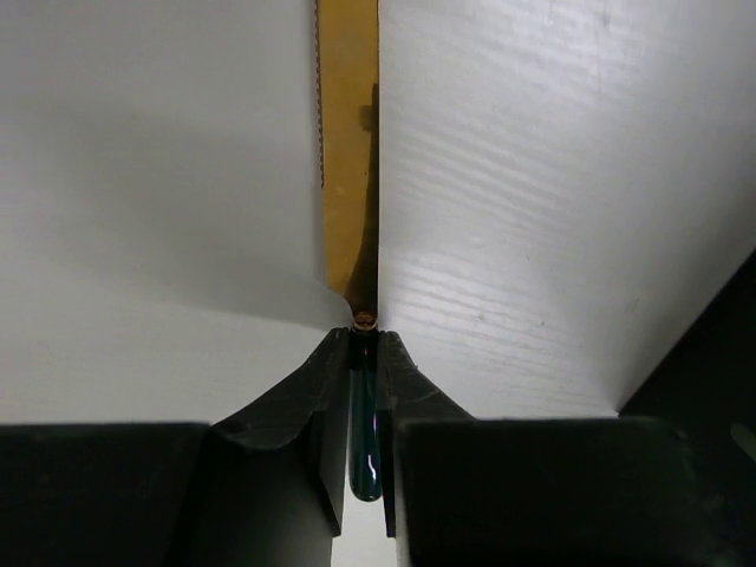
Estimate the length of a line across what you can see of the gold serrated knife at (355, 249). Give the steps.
Real span ≈ 1.6 cm
Endpoints: (325, 250), (377, 249)
Span in pixels = √((377 - 325)² + (250 - 249)²) = 52 px
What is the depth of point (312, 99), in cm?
11.9
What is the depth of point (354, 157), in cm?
12.6
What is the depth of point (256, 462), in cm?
4.3
